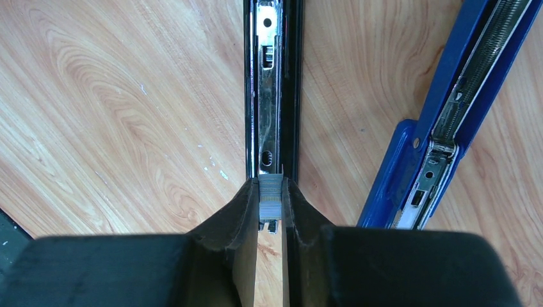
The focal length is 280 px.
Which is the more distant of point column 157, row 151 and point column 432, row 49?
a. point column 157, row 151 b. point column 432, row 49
a
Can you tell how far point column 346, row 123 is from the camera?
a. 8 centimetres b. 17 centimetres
b
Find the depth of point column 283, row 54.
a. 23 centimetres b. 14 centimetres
b
